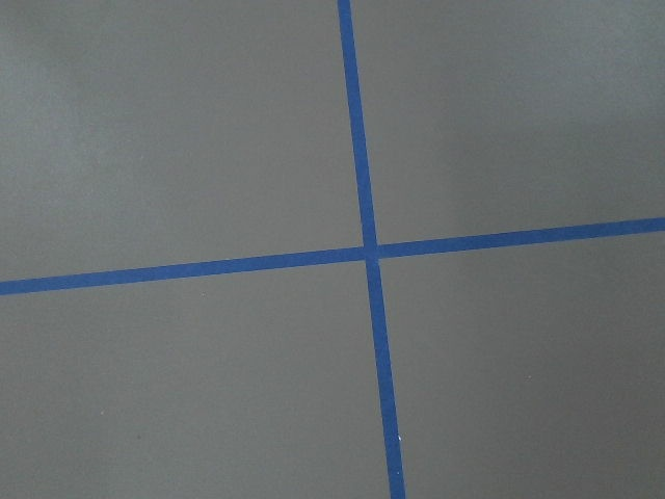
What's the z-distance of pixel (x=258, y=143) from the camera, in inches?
14.6 in
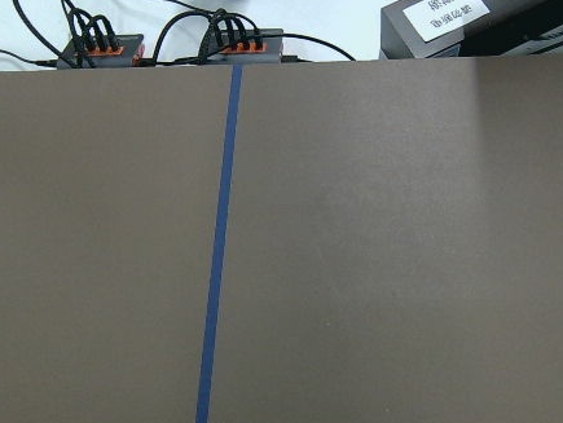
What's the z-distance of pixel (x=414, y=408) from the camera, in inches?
18.3 in
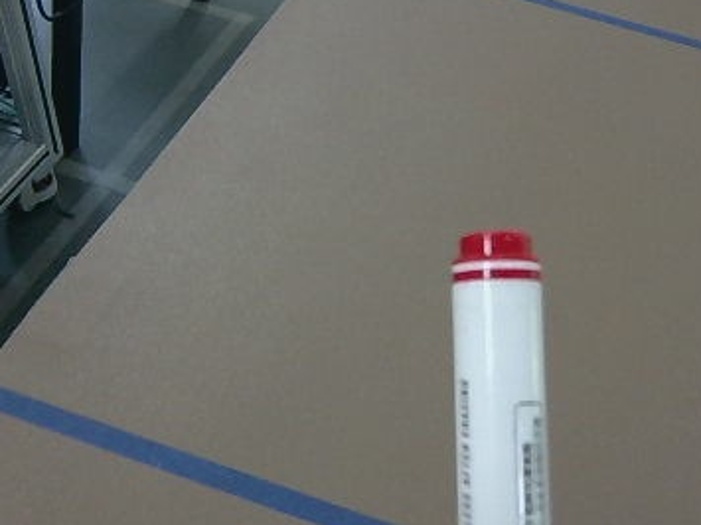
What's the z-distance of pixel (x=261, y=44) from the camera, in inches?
22.3 in
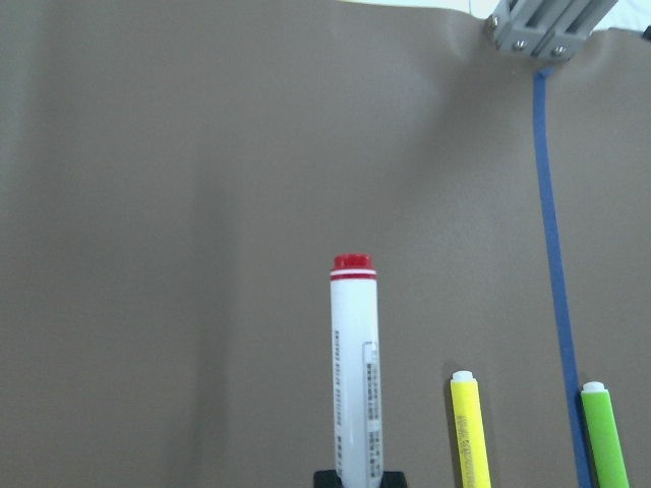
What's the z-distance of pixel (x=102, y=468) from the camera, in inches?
9.8 in
